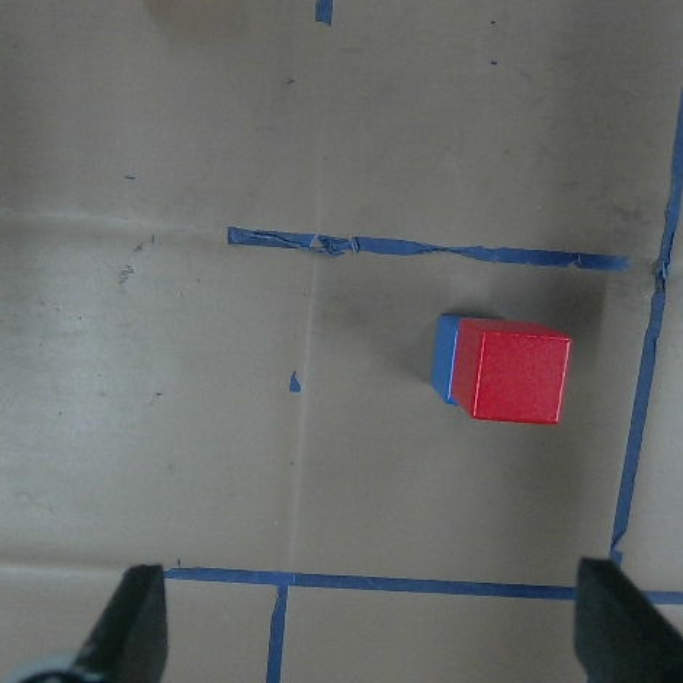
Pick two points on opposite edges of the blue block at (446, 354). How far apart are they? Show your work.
Physical size ~ 5.3 cm
Edge pixels: (444, 398), (448, 315)
Apparent size = sqrt((448 - 444)**2 + (398 - 315)**2) = 83 px
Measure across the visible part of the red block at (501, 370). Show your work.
Physical size ~ 6.2 cm
Edge pixels: (454, 366), (565, 376)
Apparent size = sqrt((565 - 454)**2 + (376 - 366)**2) = 111 px
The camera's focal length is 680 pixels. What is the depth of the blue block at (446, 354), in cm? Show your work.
Depth = focal length * physical size / apparent size = 680 * 5.3 / 83 = 43.4 cm
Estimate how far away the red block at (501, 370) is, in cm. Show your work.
Depth = focal length * physical size / apparent size = 680 * 6.2 / 111 = 38.0 cm
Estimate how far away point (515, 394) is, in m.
0.367
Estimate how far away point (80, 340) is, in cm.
45.0
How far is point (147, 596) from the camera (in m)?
0.132
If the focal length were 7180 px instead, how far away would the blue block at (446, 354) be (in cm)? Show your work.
Depth = focal length * physical size / apparent size = 7180 * 5.3 / 83 = 458.5 cm
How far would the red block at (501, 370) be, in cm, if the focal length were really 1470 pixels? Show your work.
Depth = focal length * physical size / apparent size = 1470 * 6.2 / 111 = 82.1 cm
